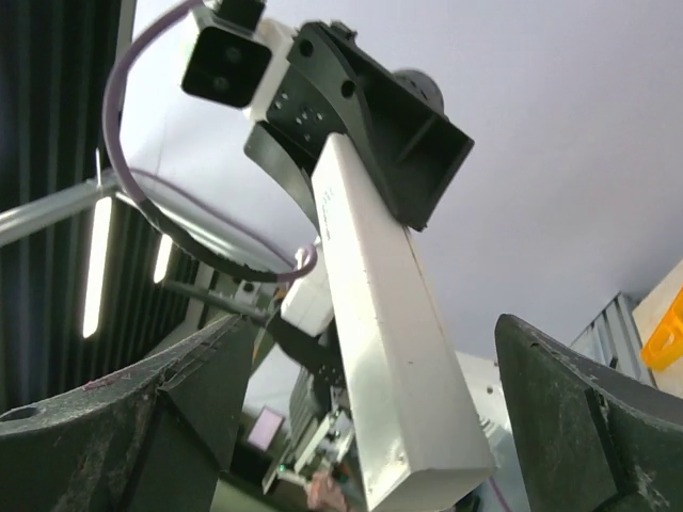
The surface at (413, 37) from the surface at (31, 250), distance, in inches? My estimate is 122.5 in.
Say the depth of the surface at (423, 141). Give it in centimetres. Its depth is about 22.0 cm.
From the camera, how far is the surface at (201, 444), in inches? Maybe 4.3 in.
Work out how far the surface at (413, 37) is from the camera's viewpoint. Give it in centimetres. Roughly 65.4 cm.
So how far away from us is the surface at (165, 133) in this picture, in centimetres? Maybe 87.6 cm.
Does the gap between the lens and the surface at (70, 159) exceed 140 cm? yes
